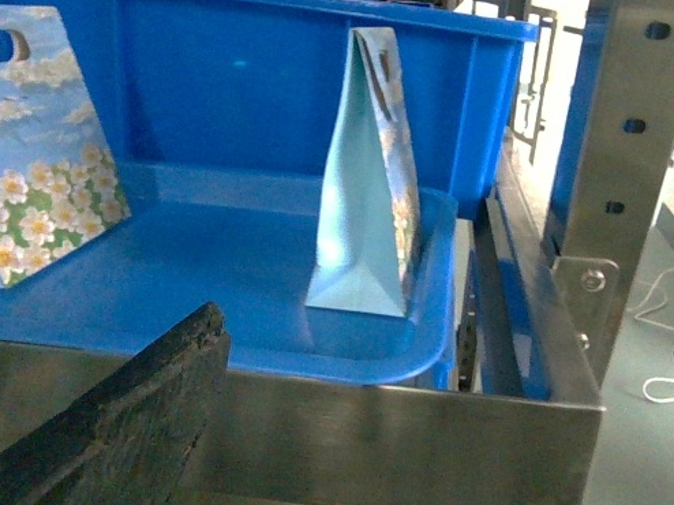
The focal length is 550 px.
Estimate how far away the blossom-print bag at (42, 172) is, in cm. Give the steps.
Physical size ~ 16.9 cm
Edge pixels: (42, 7), (42, 269)
Size in the image = 269 - 7 = 262 px
Distance = focal length * physical size / size in the image = 550 * 16.9 / 262 = 35.5 cm
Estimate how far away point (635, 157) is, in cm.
29.3
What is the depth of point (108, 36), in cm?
43.2
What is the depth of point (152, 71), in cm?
44.0
